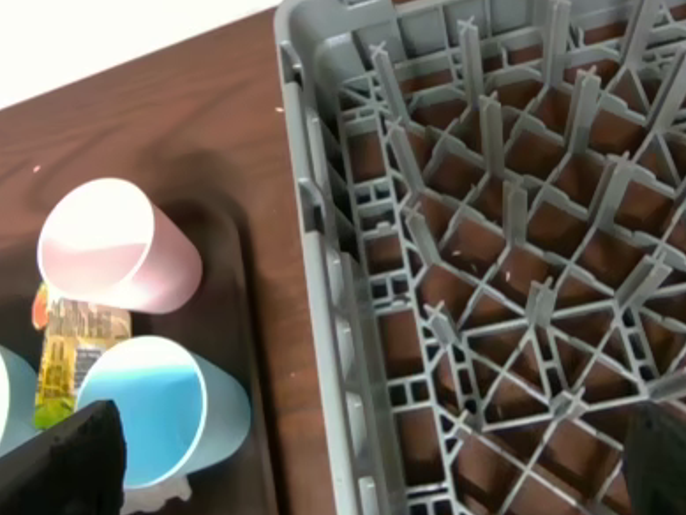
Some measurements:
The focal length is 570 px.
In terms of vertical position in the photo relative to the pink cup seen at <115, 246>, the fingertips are further down.
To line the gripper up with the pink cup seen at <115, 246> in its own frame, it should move 17.9 centimeters to the left and 8.8 centimeters down.
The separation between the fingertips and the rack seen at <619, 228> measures 28.9 centimeters.
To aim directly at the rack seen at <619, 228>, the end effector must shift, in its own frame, down.
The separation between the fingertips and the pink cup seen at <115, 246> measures 33.5 centimeters.
